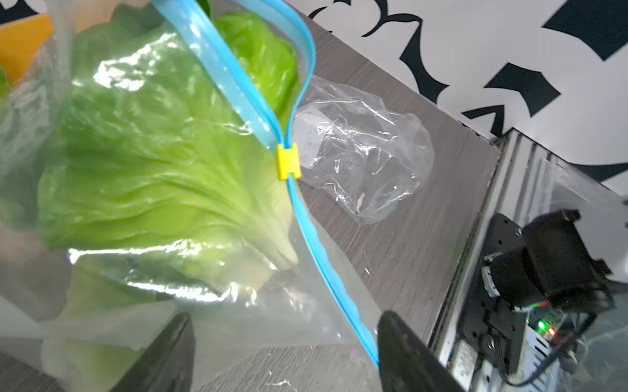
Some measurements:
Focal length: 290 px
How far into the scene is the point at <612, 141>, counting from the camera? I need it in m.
0.546

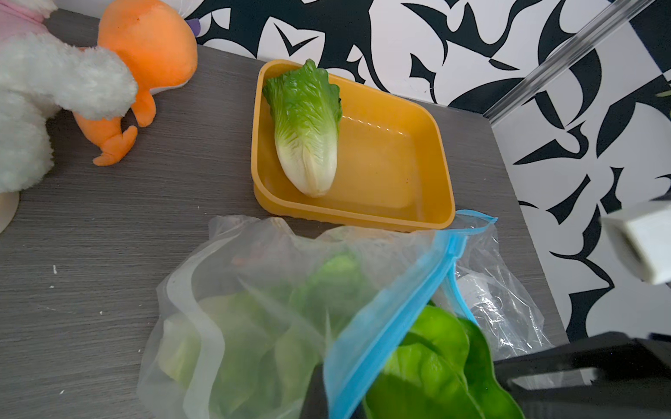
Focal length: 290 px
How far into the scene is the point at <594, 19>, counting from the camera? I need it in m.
0.626

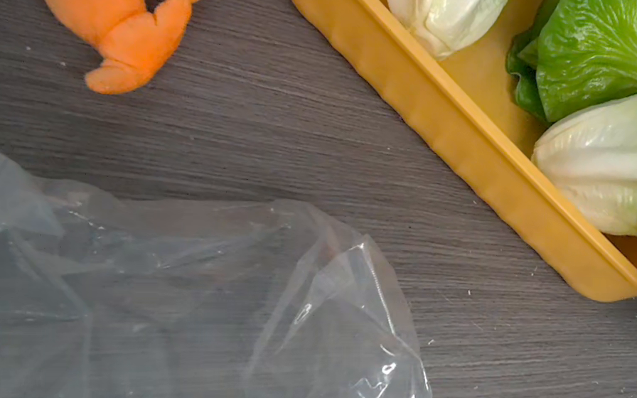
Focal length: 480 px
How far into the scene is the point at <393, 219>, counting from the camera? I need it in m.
0.296

